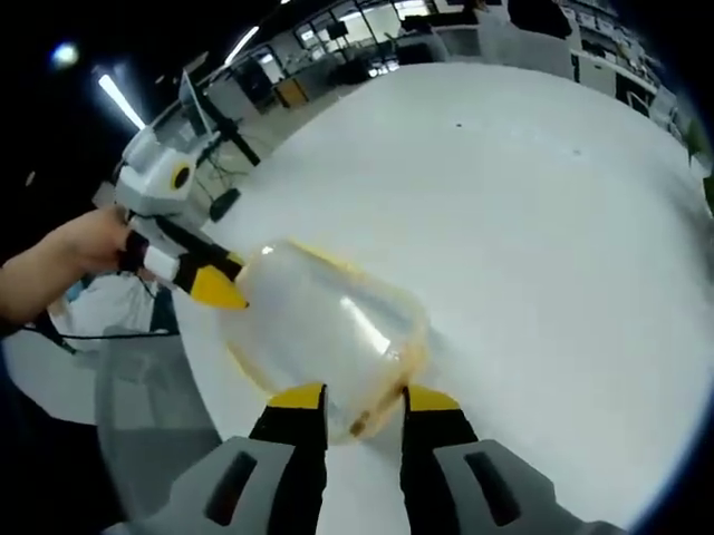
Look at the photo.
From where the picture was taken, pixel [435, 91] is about 44 cm away.
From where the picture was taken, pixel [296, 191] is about 40 cm away.
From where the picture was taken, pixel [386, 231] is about 27 cm away.
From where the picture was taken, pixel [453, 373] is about 17 cm away.
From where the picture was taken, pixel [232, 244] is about 40 cm away.
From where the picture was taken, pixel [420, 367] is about 18 cm away.
